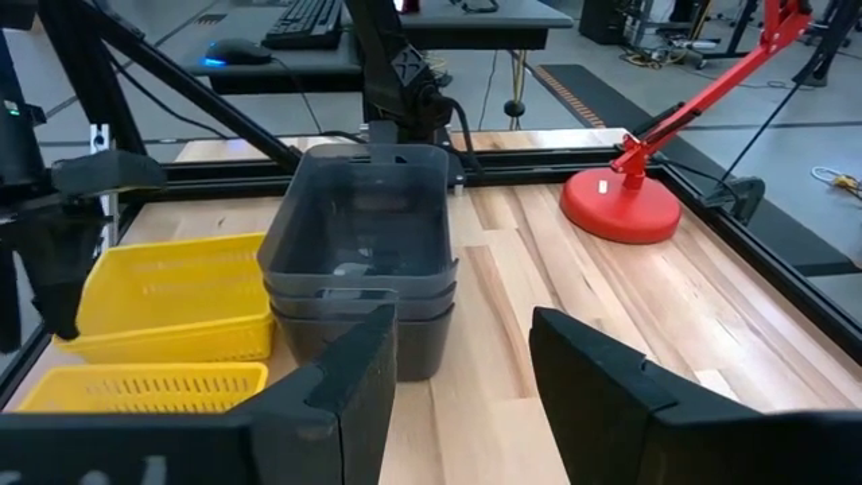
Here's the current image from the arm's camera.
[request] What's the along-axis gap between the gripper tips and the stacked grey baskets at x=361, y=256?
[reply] 14.1 in
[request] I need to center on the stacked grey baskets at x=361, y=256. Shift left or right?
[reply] left
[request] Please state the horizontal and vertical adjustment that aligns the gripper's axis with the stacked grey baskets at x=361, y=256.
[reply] left 3.4 in, then down 5.0 in
